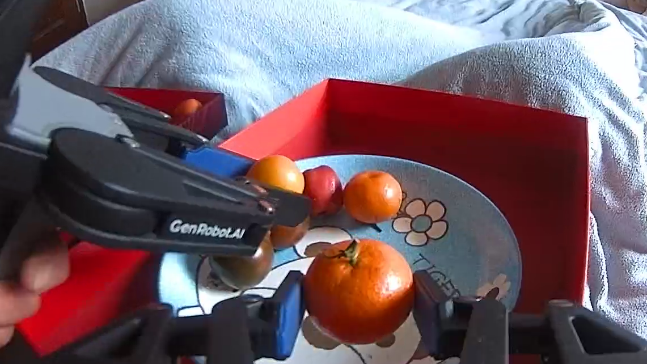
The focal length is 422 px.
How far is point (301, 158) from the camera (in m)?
0.36
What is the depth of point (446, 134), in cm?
34.6
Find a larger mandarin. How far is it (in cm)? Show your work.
Position in the image: (359, 289)
Endpoints: (356, 239), (361, 344)
Apparent size = √((361 - 356)² + (344 - 239)²) = 105 px
Real size ≈ 3.3 cm
Distance from the camera = focal length · real size / apparent size = 422 · 3.3 / 105 = 13.3 cm
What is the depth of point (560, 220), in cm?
26.1
